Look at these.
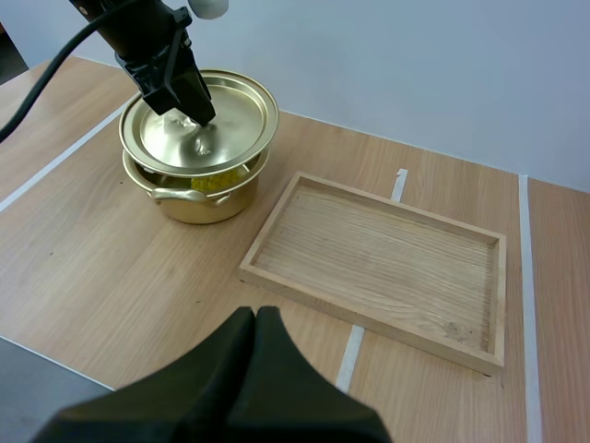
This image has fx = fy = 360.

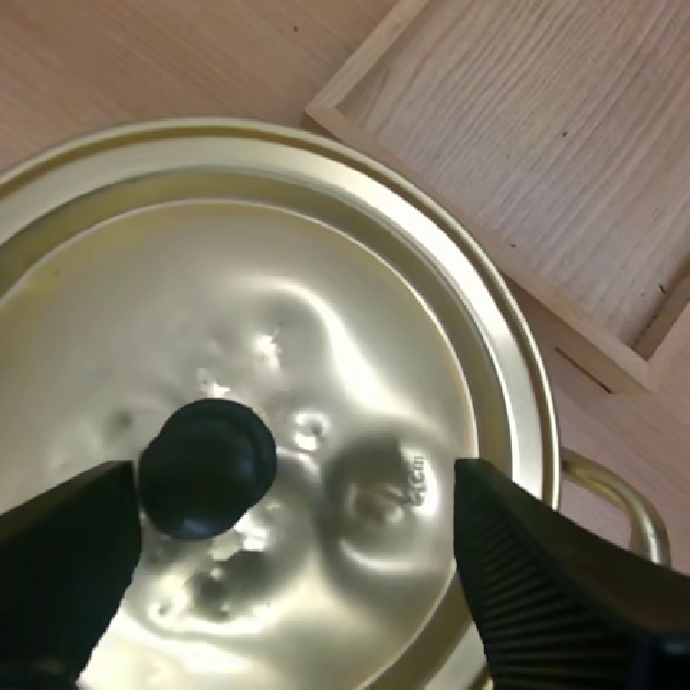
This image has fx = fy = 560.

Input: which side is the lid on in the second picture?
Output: left
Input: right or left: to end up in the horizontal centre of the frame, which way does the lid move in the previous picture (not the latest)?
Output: right
